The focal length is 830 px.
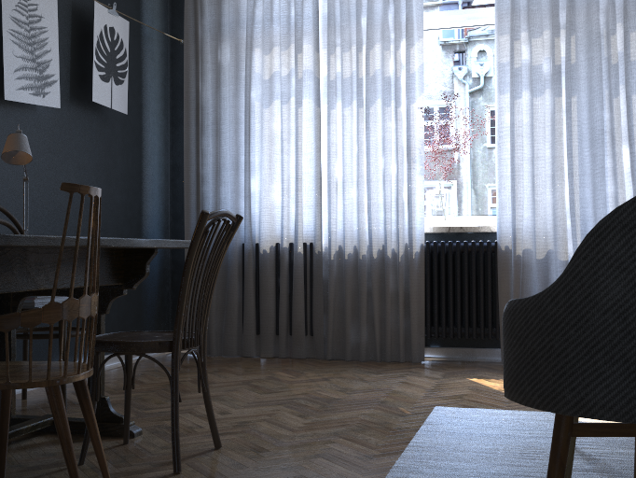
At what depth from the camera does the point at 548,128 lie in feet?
16.1

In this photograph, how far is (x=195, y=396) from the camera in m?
3.91

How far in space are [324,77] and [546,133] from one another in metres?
1.41

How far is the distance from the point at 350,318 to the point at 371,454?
94.4 inches

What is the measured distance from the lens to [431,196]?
17.2 feet

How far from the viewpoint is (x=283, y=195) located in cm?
533

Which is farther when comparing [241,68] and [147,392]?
[241,68]

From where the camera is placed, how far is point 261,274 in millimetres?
5353

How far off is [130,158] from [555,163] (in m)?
2.60

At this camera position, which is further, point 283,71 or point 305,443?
point 283,71

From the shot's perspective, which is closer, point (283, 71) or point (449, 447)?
point (449, 447)

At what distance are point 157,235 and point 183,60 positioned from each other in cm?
124

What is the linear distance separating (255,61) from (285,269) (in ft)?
4.55

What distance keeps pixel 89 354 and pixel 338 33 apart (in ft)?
11.8

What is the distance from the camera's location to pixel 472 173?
5.41m

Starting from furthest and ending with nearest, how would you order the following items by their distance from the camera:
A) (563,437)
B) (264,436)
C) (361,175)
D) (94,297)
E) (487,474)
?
(361,175), (264,436), (487,474), (94,297), (563,437)

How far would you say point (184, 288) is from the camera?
2590 mm

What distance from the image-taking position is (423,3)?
217 inches

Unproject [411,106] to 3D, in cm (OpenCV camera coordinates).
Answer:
(57, -81, 508)

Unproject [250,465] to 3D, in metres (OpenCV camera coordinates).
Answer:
(-0.22, 0.72, 2.63)

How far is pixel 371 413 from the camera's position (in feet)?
11.5

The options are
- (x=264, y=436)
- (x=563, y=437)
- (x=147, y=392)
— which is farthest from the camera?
(x=147, y=392)

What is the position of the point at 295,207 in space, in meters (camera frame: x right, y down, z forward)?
(-0.15, -0.20, 5.29)
